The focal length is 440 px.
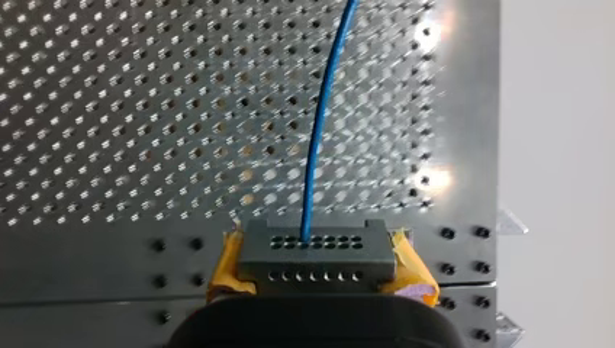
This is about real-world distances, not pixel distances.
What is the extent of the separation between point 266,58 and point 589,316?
378 millimetres

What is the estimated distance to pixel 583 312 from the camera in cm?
40.8

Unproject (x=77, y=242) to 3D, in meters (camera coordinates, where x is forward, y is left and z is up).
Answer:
(0.362, 0.191, -0.047)

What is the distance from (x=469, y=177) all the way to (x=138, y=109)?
0.279m

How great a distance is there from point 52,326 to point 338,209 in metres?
0.259

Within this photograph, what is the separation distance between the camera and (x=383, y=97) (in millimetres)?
361

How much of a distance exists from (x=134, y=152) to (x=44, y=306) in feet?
0.491

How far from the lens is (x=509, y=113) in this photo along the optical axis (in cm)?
37.1

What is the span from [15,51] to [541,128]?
437 millimetres

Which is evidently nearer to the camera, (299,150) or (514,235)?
(299,150)

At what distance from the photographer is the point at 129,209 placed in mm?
361

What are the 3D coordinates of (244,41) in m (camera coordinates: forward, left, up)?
(0.353, 0.052, 0.117)

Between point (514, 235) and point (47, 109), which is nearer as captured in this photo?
point (47, 109)

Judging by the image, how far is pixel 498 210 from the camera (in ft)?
1.269

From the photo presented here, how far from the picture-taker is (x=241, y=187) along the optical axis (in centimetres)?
36.3

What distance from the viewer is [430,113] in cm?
36.4

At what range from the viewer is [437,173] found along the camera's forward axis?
1.208 ft

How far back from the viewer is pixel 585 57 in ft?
1.199

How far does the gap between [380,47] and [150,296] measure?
28.2 centimetres

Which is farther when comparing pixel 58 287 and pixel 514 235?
pixel 514 235

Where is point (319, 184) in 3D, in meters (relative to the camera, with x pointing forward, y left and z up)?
(0.365, -0.009, 0.001)
